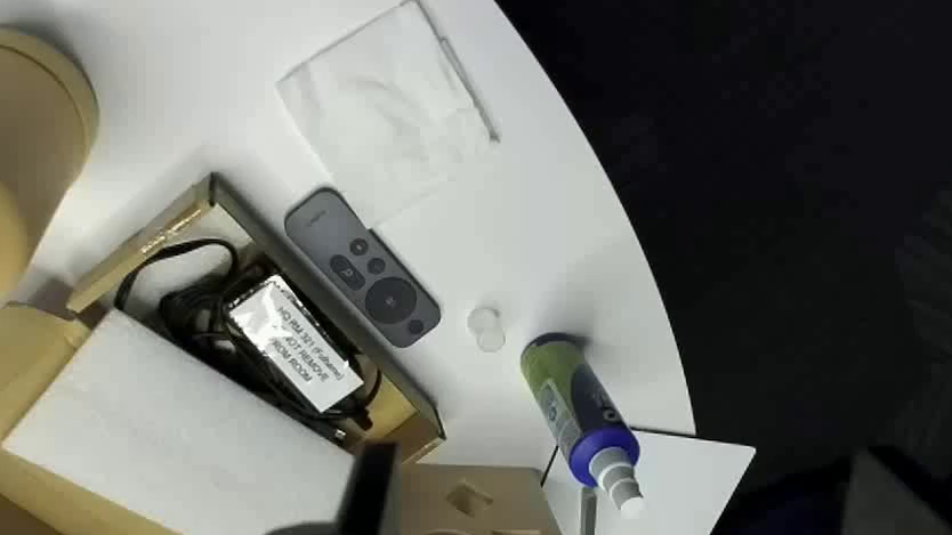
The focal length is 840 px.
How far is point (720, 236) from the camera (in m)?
1.584
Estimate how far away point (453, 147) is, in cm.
57.9
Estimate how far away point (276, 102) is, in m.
0.543
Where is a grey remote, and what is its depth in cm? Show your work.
Location: (343, 245)
Endpoints: (302, 203), (423, 334)
Apparent size = √((423 - 302)² + (334 - 203)²) = 178 px
Real size ≈ 13.8 cm
Distance = focal length · real size / apparent size = 840 · 13.8 / 178 = 65.1 cm
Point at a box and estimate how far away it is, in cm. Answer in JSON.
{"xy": [73, 534], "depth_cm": 58.3}
